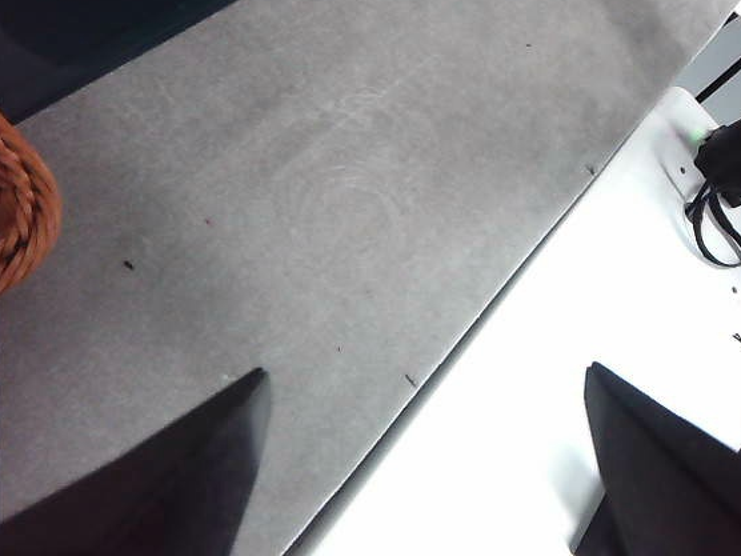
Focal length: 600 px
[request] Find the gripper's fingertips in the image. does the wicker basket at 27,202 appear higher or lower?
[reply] Higher.
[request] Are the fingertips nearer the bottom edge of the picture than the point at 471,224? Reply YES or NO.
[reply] YES.
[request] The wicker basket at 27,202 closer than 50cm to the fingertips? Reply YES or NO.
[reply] YES.
